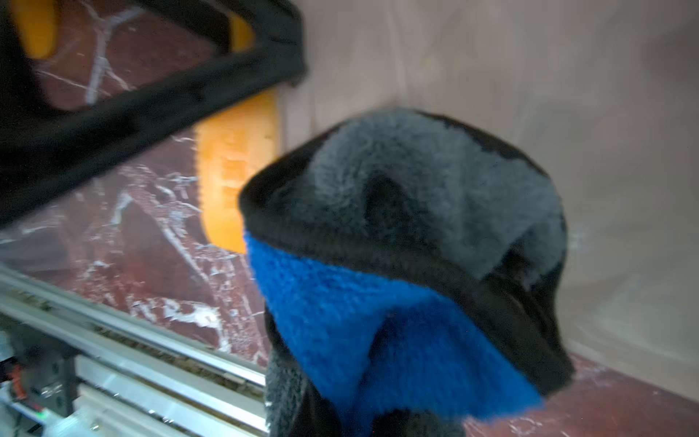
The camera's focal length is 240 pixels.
foreground pick, point [608, 354] vs point [72, 290]:
Point [608, 354].
foreground pick, point [328, 422] vs point [150, 188]:
Point [328, 422].
foreground pick, point [533, 416] vs point [85, 244]:
Point [533, 416].
